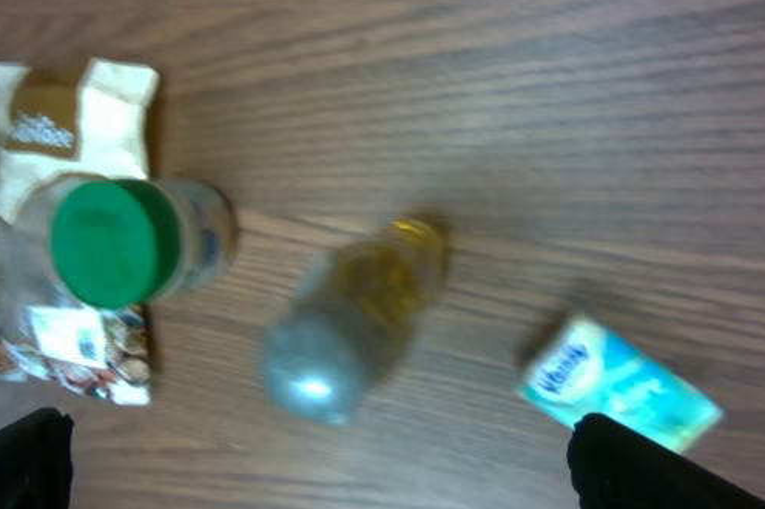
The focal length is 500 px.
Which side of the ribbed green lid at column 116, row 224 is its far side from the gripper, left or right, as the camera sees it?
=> left
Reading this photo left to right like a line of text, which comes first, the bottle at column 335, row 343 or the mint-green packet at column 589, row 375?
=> the bottle
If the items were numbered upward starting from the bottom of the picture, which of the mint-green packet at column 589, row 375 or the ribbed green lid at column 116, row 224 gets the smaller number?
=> the mint-green packet
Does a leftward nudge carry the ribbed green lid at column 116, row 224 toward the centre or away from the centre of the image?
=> away from the centre
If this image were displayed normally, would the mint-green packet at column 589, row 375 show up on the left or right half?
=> right
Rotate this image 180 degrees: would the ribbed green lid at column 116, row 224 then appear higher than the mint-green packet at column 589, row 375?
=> no
